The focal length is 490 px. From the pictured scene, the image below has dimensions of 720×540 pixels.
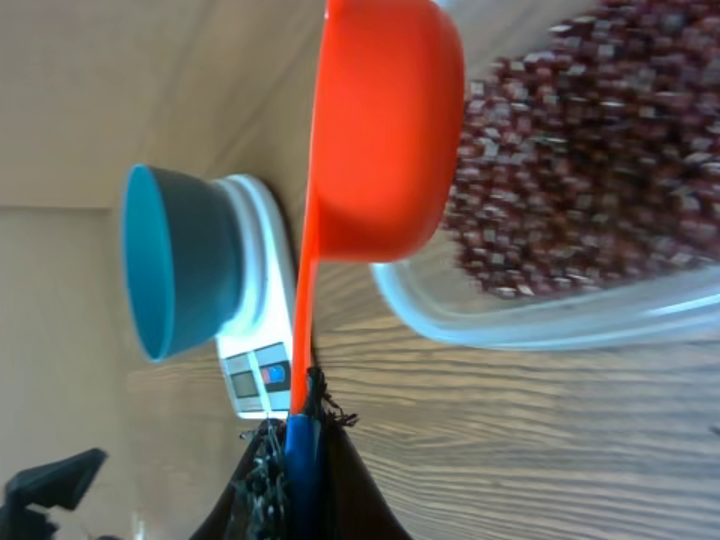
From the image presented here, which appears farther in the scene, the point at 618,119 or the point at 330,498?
the point at 618,119

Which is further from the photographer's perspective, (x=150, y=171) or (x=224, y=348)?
(x=224, y=348)

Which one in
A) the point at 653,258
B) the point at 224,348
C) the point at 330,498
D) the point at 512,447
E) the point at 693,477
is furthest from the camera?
the point at 224,348

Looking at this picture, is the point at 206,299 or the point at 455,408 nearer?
the point at 455,408

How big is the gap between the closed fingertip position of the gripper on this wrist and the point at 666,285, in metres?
0.118

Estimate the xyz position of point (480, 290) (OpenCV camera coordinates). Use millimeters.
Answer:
(48, 8, 200)

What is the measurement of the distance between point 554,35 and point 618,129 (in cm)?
4.1

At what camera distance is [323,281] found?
0.365m

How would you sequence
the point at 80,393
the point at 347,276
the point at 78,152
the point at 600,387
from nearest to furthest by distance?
the point at 600,387 < the point at 347,276 < the point at 78,152 < the point at 80,393

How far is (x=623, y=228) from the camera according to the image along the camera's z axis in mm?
162

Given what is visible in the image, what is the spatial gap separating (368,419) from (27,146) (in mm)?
734

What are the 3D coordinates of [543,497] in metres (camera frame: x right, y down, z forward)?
(0.083, 0.104, 0.229)

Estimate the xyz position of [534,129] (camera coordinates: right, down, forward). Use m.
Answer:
(0.064, -0.052, 0.186)

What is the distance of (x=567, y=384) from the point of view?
0.712 ft

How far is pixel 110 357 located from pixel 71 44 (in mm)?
727

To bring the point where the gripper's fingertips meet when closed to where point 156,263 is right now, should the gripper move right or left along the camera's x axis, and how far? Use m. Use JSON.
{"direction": "left", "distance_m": 0.193}

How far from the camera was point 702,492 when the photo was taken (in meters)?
0.180

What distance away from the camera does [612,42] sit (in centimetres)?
16.3

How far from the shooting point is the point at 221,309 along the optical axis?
373 millimetres

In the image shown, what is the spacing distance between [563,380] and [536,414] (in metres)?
0.023

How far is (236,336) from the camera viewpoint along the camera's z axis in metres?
0.434

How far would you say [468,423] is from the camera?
26.2 cm

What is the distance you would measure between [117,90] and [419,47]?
2.191 feet

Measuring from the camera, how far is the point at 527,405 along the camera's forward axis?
233mm

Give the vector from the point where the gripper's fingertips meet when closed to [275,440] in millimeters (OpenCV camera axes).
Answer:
(-5, -6, -15)

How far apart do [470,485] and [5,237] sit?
1065 mm

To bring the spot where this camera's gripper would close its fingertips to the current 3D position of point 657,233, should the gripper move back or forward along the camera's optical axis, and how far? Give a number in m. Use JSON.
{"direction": "forward", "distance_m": 0.059}
